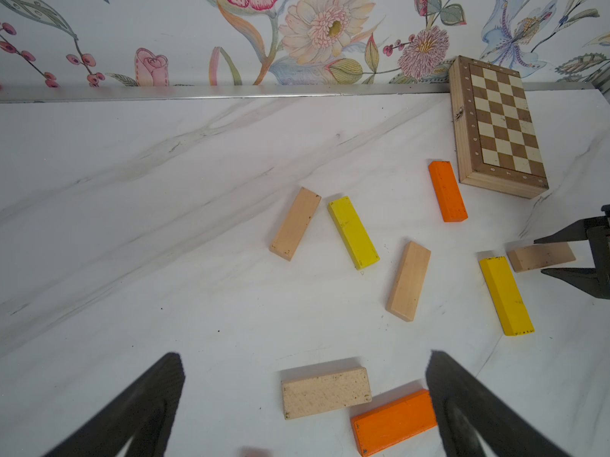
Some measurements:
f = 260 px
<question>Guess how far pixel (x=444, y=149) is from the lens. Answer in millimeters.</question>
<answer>Depth: 411 millimeters.</answer>
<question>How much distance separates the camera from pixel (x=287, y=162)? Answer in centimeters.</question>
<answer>36.3 centimeters from the camera.</answer>
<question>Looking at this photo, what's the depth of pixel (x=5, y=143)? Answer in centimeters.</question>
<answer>It's 31.7 centimeters away.</answer>
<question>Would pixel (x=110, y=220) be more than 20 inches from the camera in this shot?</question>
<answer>No.</answer>
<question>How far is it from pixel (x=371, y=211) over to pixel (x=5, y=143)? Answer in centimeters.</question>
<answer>The distance is about 46.9 centimeters.</answer>
